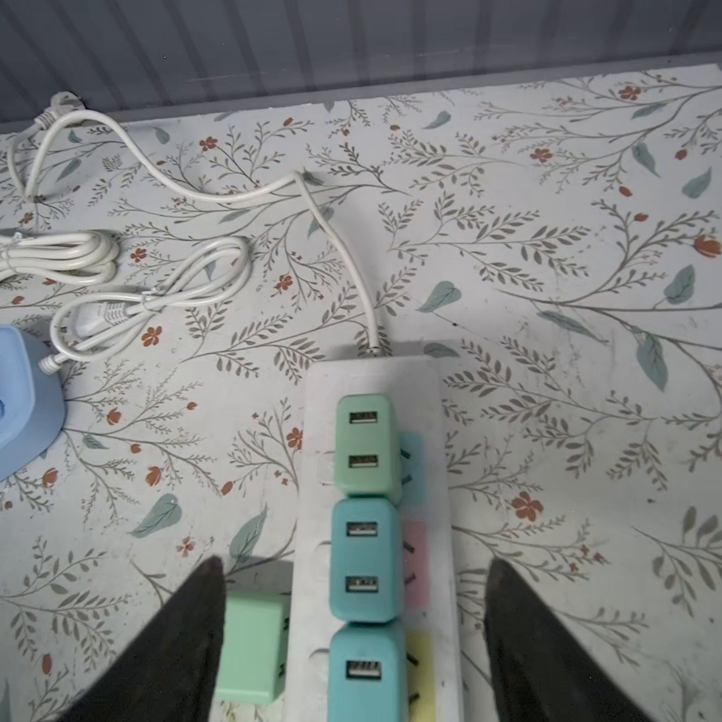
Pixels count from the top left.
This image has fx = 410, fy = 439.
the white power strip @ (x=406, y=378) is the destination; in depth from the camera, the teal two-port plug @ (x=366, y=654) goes farther
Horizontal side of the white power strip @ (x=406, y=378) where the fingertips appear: left
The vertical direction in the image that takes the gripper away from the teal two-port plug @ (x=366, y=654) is up.
